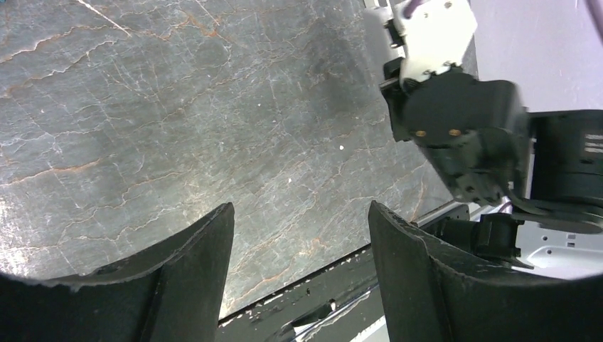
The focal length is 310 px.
greater camera distance (the surface at <523, 87>, the surface at <176, 229>): The surface at <523, 87>.
nearer to lens (the surface at <389, 258> / the surface at <145, 320>): The surface at <145, 320>.
distance camera to the surface at <204, 62>: 31 centimetres.
distance camera to the surface at <321, 120>: 41 centimetres.
estimated depth of the surface at <563, 97>: 63 centimetres.
real distance the surface at <523, 87> to the surface at <563, 97>: 8 centimetres.
